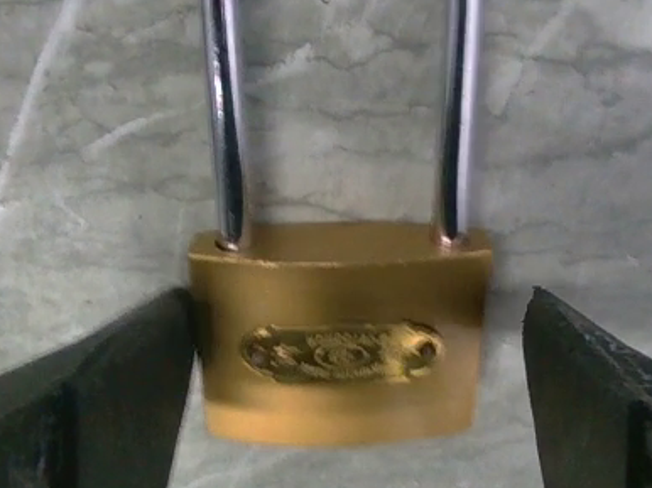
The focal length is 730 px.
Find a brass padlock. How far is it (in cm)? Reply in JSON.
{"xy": [343, 303], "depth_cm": 13.6}
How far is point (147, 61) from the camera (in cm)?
12.9
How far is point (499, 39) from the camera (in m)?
0.13
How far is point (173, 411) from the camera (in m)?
0.13
